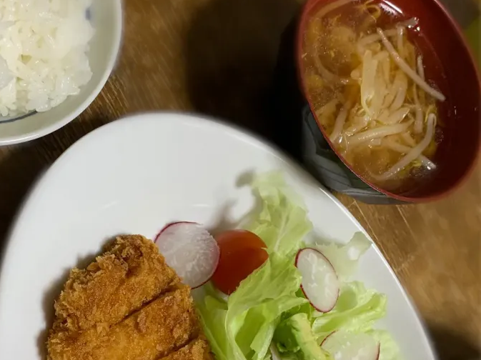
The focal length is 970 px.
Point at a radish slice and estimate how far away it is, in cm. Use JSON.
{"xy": [189, 251], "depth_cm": 41.7}
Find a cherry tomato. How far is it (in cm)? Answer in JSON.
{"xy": [237, 258], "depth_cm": 42.7}
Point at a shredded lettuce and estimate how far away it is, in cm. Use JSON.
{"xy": [254, 338], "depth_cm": 43.4}
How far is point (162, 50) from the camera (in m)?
0.43
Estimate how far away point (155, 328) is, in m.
0.40
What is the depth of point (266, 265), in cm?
42.4
